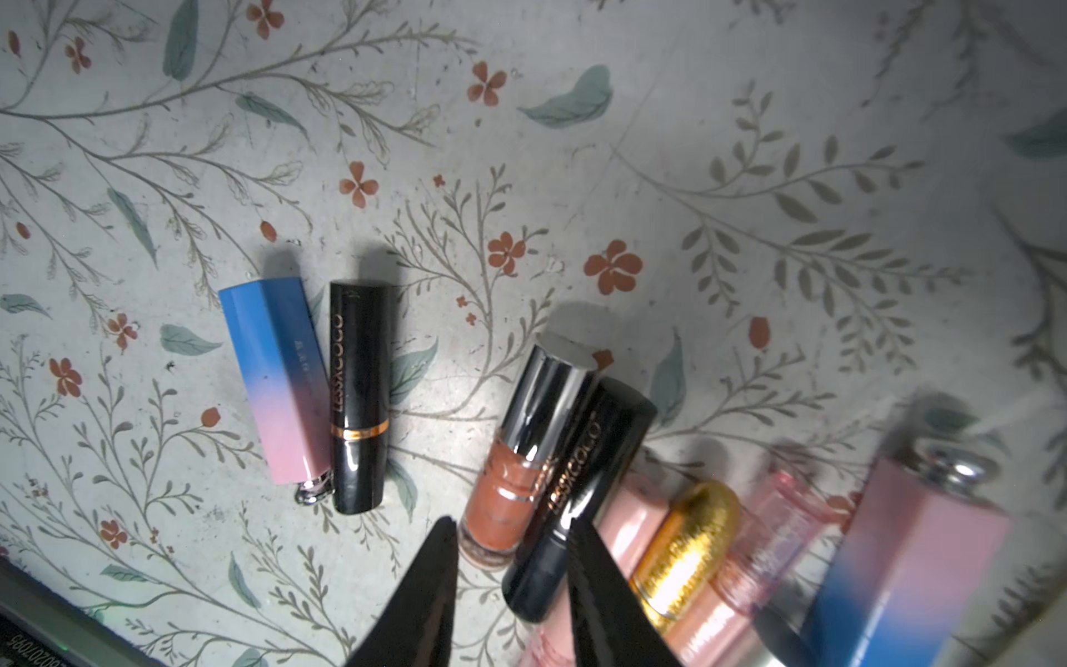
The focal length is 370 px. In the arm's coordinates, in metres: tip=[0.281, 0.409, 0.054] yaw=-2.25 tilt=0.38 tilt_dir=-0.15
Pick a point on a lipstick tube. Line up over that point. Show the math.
Lipstick tube: pixel (361, 299)
Where the gripper would land: (534, 488)
Error right in the picture ≈ -0.055 m
Error up in the picture ≈ 0.054 m
Picture right, in the arm's axes = (cos(yaw), sin(yaw)) = (cos(-2.25), sin(-2.25)) = (-0.628, -0.778)
Picture up, in the arm's axes = (-sin(yaw), cos(yaw)) = (0.778, -0.628)
Move = error right × picture right + error up × picture up = -0.055 × (-0.628, -0.778) + 0.054 × (0.778, -0.628) = (0.077, 0.009) m
Target = tip + move = (0.281, 0.409) + (0.077, 0.009) = (0.358, 0.418) m
Distance to move = √(0.077² + 0.009²) = 0.078 m
Lined up to begin with (within 0.02 m)? 0.078 ≥ 0.02, so no
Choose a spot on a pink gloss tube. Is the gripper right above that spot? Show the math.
Pink gloss tube: pixel (639, 508)
Where the gripper would land: (534, 488)
Error right in the picture ≈ 0.032 m
Error up in the picture ≈ -0.005 m
Picture right, in the arm's axes = (cos(yaw), sin(yaw)) = (cos(-2.25), sin(-2.25)) = (-0.628, -0.778)
Picture up, in the arm's axes = (-sin(yaw), cos(yaw)) = (0.778, -0.628)
Move = error right × picture right + error up × picture up = 0.032 × (-0.628, -0.778) + (-0.005) × (0.778, -0.628) = (-0.024, -0.022) m
Target = tip + move = (0.281, 0.409) + (-0.024, -0.022) = (0.257, 0.387) m
Distance to move = √((-0.024)² + (-0.022)²) = 0.033 m
Lined up (within 0.02 m)? 0.033 ≥ 0.02, so no
